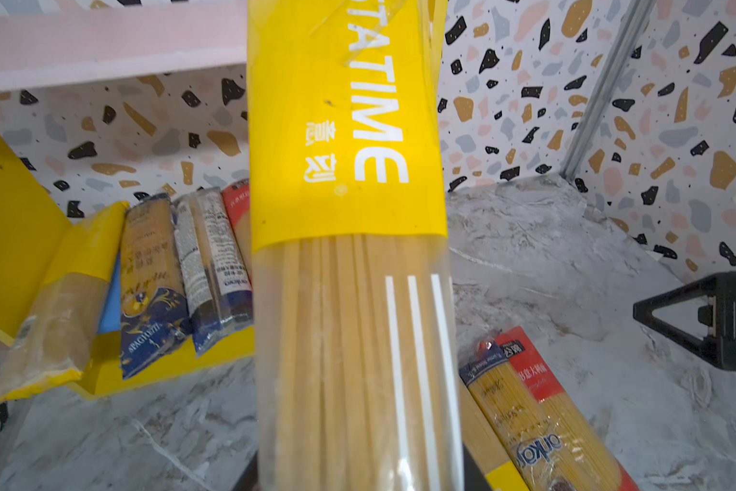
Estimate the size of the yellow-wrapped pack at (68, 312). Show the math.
Physical size ≈ 27.2 cm
Edges: (29, 396), (121, 202)
Apparent size = √((121 − 29)² + (396 − 202)²) = 215 px
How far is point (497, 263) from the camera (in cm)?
64.7
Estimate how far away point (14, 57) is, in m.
0.246
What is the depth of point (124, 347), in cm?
34.5
